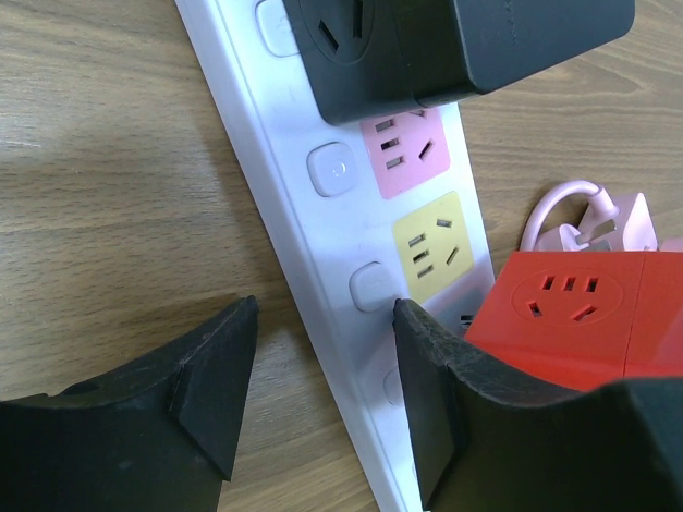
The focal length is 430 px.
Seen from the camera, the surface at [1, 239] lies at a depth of 5 inches.
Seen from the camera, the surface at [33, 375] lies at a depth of 5 inches.
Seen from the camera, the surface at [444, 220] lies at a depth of 6 inches.
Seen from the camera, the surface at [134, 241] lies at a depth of 5 inches.
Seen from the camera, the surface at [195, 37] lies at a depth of 5 inches.
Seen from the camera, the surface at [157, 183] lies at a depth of 5 inches.
